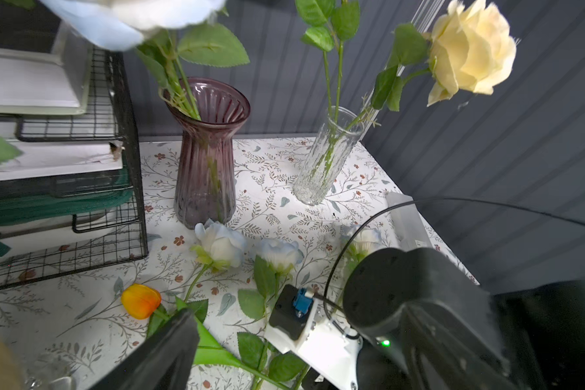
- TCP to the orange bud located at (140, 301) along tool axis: 12.6 cm
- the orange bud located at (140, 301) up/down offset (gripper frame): down by 14.9 cm
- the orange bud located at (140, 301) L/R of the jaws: left
